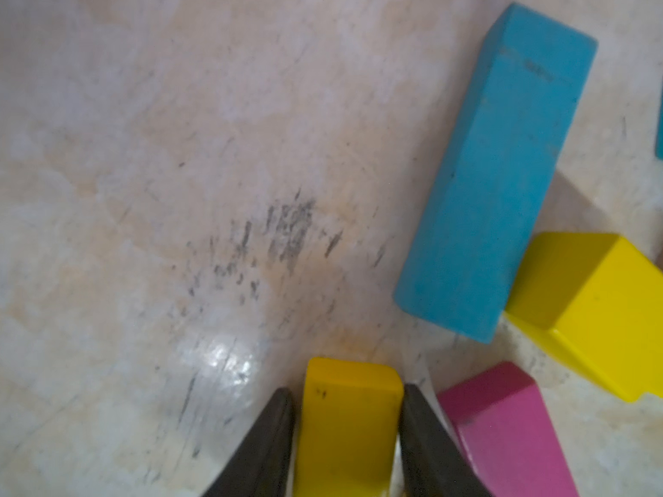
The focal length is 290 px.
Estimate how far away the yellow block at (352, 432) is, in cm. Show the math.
Actual size ~ 2.8 cm
Edge pixels: (301, 426), (395, 437)
Size in the image = sqrt((395 - 301)**2 + (437 - 426)**2) = 95 px
Depth = focal length * actual size / size in the image = 290 * 2.8 / 95 = 8.5 cm
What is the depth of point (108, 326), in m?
0.094
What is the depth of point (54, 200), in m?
0.091
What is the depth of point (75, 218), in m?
0.091
